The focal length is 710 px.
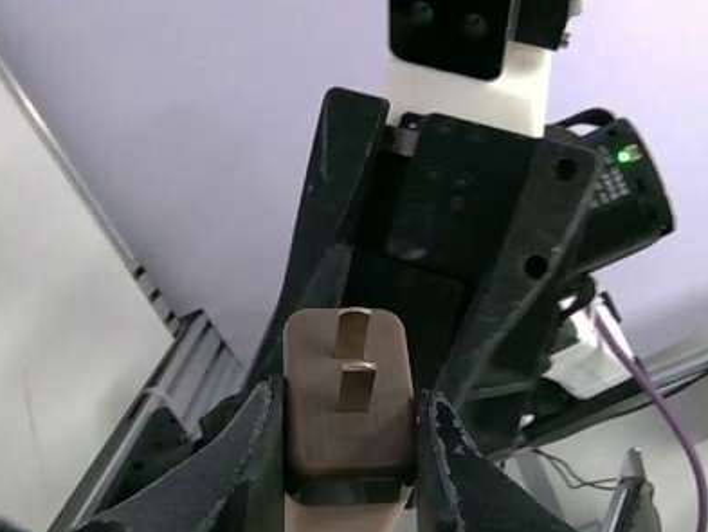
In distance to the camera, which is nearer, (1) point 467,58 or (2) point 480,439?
(2) point 480,439

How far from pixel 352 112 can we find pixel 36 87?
0.609 metres

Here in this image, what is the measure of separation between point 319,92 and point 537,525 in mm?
682

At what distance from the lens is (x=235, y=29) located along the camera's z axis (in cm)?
70.5

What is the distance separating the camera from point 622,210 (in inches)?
11.42

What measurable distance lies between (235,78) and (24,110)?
0.198 metres

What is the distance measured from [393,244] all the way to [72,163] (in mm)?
618

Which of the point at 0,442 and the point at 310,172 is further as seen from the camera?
the point at 0,442

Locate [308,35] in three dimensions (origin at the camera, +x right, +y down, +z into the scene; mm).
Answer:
(-42, -222, 703)

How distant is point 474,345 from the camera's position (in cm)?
18.9

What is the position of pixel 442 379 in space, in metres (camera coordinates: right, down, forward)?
(0.023, 0.030, 0.183)

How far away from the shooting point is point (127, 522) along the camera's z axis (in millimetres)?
72

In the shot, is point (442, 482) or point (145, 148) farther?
point (145, 148)

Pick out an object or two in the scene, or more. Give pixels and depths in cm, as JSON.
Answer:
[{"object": "plug", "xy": [346, 424], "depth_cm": 11.8}]

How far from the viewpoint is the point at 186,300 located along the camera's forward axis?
2.663 feet

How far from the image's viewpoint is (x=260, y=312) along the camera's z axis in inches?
32.09

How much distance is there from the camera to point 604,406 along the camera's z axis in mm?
551

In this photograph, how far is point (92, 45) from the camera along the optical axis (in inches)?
28.28
